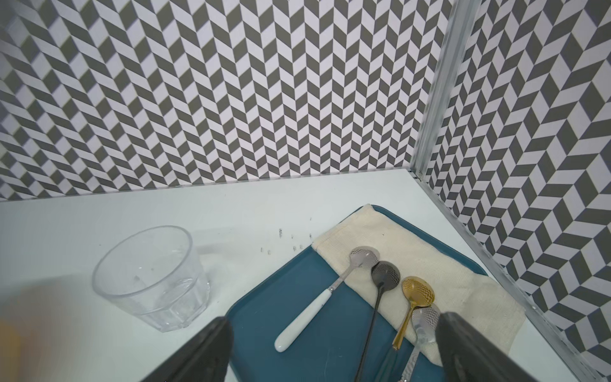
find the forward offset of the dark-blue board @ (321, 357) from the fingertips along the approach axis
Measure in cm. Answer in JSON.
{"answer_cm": 7.4}
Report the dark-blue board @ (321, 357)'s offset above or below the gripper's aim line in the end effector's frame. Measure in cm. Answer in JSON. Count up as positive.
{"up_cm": -16.2}
